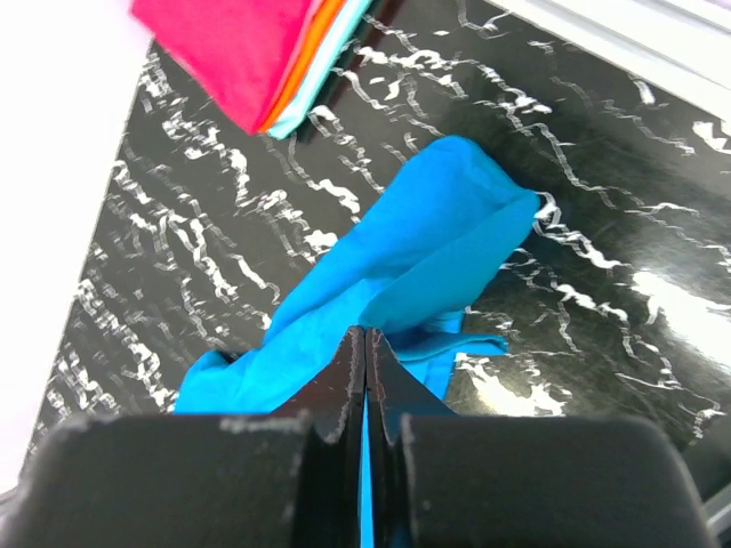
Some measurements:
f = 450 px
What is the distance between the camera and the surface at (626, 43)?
31.5 cm.
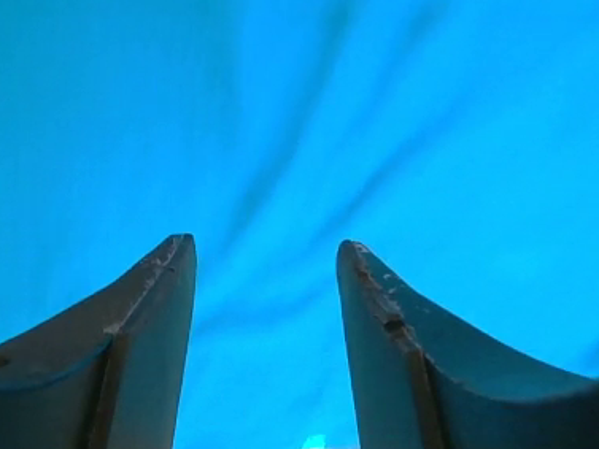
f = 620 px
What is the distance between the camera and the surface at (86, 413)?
6.9 cm.
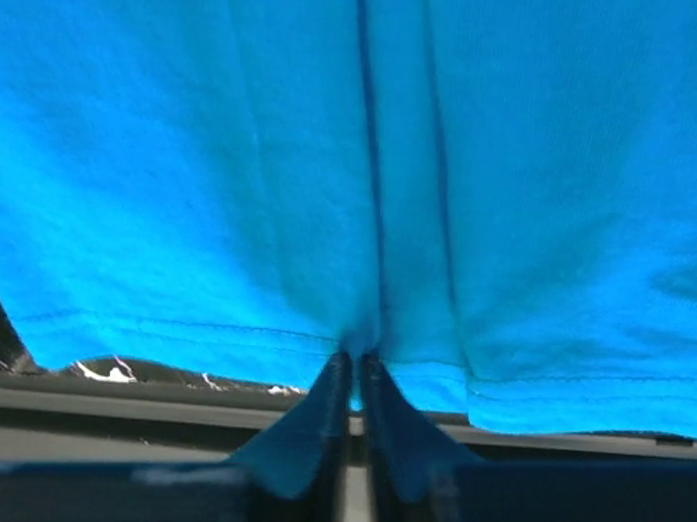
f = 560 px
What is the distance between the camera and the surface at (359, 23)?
9.3 cm.
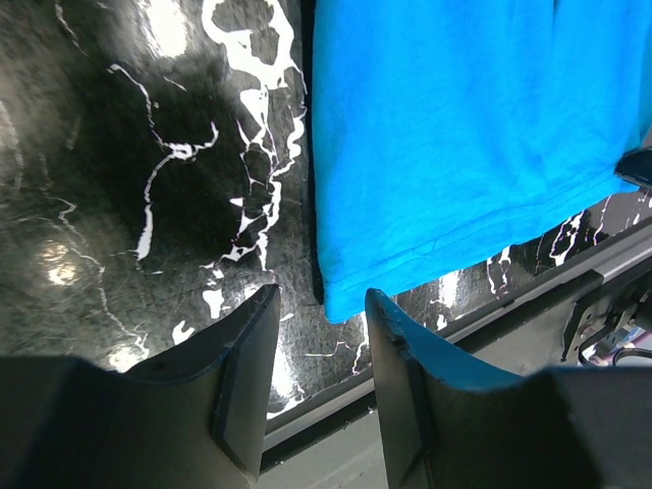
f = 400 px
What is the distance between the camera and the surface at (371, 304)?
14.1 cm.
